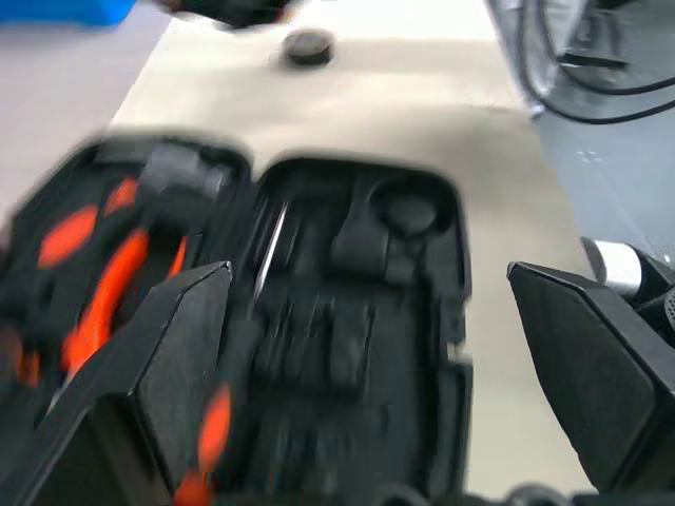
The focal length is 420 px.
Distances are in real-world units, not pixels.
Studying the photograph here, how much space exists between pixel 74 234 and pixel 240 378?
141mm

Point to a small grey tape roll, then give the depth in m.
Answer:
(307, 47), 0.431 m

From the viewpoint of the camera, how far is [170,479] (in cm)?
6.7

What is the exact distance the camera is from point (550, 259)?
0.899 ft

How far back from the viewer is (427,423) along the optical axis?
0.200 metres

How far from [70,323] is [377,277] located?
16.8 centimetres

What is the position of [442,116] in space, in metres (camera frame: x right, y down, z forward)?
(0.095, -0.126, 0.373)

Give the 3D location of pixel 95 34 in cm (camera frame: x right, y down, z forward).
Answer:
(-28.1, -25.9, 47.8)

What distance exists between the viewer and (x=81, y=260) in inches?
9.40

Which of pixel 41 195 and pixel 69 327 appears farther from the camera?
pixel 41 195

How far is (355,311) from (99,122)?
0.306 m

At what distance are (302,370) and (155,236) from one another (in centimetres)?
12.9

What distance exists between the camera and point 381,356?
21.8cm

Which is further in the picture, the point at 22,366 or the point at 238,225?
the point at 238,225

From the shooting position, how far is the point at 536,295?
91mm

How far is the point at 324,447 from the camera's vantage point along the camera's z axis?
0.623 feet

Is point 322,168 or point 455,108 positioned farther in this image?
point 455,108

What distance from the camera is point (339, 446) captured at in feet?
0.625
